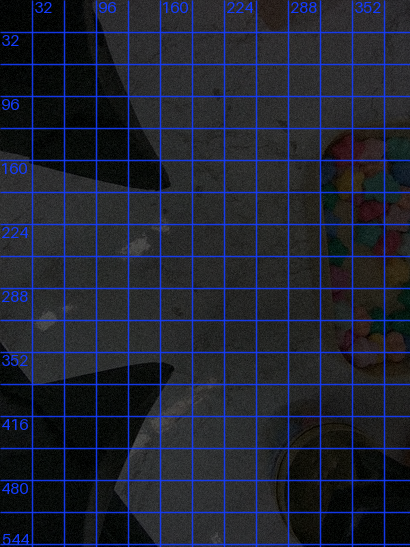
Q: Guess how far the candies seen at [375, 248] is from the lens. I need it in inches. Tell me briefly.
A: I'd estimate 10.6 inches.
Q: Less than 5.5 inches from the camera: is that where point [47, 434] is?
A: yes
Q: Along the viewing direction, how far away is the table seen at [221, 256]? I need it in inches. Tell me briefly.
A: Somewhere near 11.3 inches.
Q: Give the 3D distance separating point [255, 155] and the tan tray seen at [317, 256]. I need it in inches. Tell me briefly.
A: 4.0 inches
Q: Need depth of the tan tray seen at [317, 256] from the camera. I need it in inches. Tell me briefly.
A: I'd say 10.4 inches.
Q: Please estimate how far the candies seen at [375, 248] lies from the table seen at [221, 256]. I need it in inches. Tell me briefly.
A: They're about 4.9 inches apart.
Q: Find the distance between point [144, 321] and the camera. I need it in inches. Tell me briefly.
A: I'd estimate 11.4 inches.
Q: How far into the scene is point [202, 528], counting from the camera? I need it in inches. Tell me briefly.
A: 11.4 inches.
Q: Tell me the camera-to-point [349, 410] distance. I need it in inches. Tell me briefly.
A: Somewhere near 11.4 inches.
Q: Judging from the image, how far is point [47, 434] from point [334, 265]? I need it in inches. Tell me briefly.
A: I get 9.6 inches.
